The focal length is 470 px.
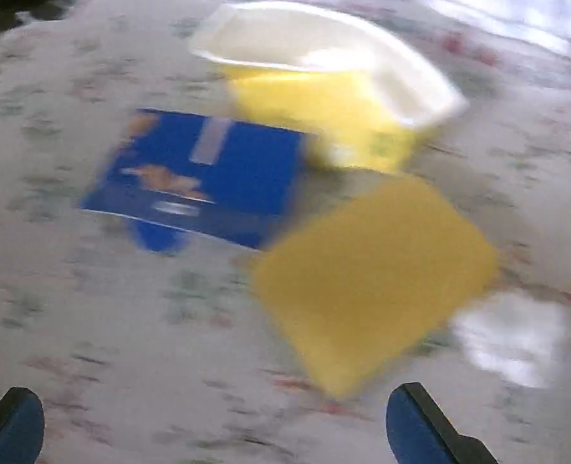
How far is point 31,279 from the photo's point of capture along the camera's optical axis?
20.5cm

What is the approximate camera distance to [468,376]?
0.175m

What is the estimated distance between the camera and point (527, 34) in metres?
0.280

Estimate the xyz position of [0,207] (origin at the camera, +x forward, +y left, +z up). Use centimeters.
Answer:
(23.3, 15.9, 1.6)

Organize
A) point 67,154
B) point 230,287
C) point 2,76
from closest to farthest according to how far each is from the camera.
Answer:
point 230,287, point 67,154, point 2,76

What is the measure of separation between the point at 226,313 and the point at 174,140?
8.6cm

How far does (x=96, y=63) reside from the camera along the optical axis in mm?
306

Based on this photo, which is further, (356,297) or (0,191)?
(0,191)

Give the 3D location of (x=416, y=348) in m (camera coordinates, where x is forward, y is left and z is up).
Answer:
(0.184, -0.054, -0.046)

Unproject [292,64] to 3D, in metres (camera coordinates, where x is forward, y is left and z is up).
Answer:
(0.230, -0.005, 0.084)

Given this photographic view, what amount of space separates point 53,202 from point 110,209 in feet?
0.223

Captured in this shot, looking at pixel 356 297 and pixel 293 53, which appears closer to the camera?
pixel 356 297

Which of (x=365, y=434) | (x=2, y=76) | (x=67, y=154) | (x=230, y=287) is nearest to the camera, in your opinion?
(x=365, y=434)

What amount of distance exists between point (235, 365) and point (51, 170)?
15.9 cm

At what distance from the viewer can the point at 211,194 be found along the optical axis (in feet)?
0.653

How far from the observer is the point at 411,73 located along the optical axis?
0.193 m

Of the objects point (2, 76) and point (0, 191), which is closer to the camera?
point (0, 191)

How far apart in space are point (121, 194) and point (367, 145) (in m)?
0.115

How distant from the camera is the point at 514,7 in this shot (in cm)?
26.3

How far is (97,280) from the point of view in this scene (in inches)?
8.06

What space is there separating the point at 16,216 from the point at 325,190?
16.5cm

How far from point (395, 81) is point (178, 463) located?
18.1 cm

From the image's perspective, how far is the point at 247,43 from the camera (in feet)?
0.743
